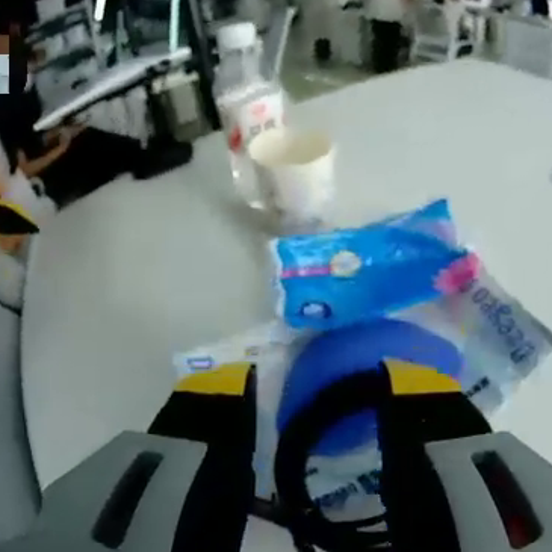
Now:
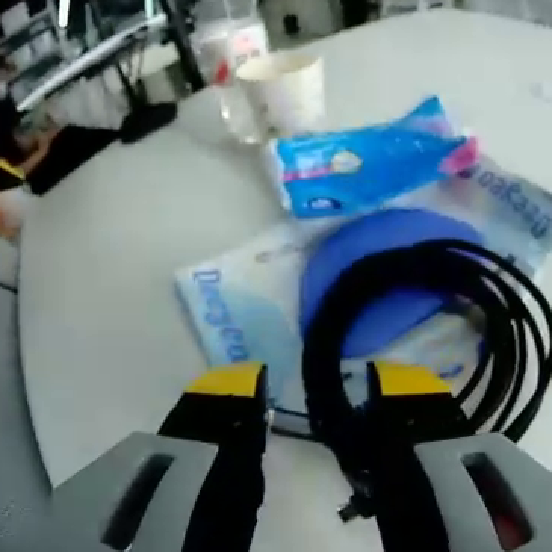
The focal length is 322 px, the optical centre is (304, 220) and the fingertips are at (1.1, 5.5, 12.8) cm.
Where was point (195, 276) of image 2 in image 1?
[189, 362]
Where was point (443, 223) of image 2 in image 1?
[427, 341]
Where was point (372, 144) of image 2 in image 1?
[374, 246]
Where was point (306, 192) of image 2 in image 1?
[300, 294]
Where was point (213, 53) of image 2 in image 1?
[229, 117]
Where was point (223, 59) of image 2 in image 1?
[237, 126]
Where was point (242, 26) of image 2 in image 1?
[260, 94]
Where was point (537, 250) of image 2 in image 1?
[512, 375]
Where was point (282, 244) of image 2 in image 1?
[271, 340]
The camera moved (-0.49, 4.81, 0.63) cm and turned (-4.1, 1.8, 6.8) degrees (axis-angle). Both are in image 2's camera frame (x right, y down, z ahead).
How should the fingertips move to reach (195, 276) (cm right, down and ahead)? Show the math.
Same point in image 1: (189, 362)
Lens distortion: too large to triangulate
Depth ≈ 16.0 cm
Right of the camera ≈ -5.7 cm
Down from the camera ≈ 2.9 cm
From the fingertips = (right, down, depth) − fingertips = (-5.7, 2.9, 16.0) − (1.1, 5.5, 12.8) = (-6.8, -2.6, 3.2) cm
If I closed now, would that point be between the fingertips? no
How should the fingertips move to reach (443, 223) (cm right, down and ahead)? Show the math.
Same point in image 1: (427, 341)
Lens distortion: too large to triangulate
Depth ≈ 16.8 cm
Right of the camera ≈ 7.8 cm
Down from the camera ≈ 0.2 cm
From the fingertips = (right, down, depth) − fingertips = (7.8, 0.2, 16.8) − (1.1, 5.5, 12.8) = (6.7, -5.3, 4.0) cm
If I closed now, would that point be between the fingertips? no
